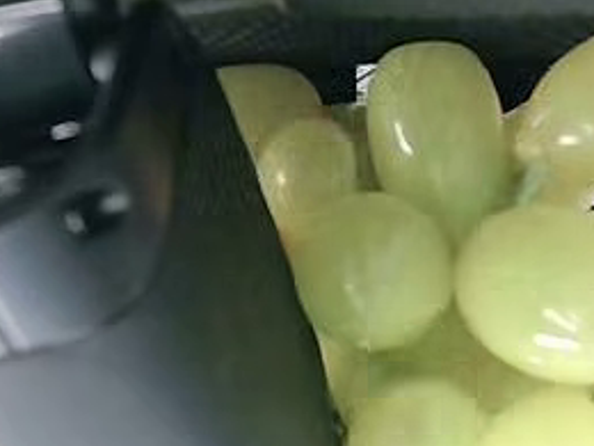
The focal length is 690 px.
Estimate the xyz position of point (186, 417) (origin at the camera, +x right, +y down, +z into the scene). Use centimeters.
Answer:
(-0.9, 1.7, 6.0)

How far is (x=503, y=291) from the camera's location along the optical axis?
0.266 feet

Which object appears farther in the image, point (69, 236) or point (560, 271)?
point (560, 271)

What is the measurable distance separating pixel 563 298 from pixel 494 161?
0.02 meters

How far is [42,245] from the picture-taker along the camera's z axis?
2.00 inches

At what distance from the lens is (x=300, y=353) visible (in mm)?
73

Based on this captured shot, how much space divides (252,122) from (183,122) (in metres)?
0.04

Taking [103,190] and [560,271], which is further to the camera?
[560,271]

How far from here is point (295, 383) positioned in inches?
2.79

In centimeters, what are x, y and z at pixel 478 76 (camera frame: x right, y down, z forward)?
(2.3, -1.9, 8.9)

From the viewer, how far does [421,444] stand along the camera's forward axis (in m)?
0.08

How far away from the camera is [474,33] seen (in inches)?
3.40

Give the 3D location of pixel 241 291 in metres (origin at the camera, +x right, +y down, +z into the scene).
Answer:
(-0.005, 0.006, 0.063)

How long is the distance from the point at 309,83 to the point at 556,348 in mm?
49

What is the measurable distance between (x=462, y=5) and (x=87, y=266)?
0.04 meters

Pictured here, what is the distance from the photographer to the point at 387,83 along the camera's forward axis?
0.09 m

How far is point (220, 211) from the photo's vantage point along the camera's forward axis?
0.06 metres

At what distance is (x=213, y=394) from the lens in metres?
0.06
